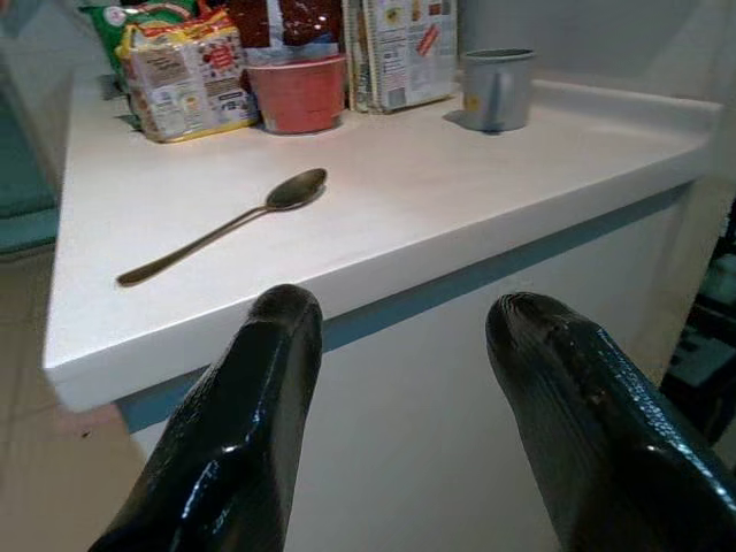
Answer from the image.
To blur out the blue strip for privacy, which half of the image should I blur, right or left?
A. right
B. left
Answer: B.
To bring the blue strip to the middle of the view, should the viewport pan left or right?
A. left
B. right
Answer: A.
